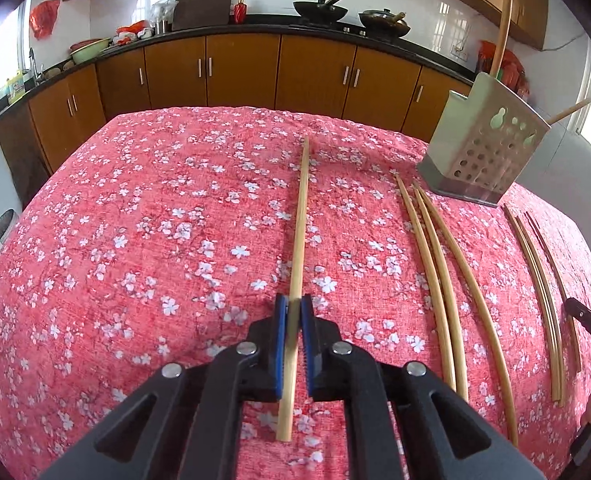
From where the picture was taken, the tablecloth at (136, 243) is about 14 cm away.
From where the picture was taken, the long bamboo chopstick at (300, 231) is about 16 cm away.
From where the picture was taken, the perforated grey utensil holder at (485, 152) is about 18 cm away.
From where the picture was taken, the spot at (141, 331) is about 11 cm away.
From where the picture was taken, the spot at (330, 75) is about 103 cm away.
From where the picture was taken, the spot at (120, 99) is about 101 cm away.
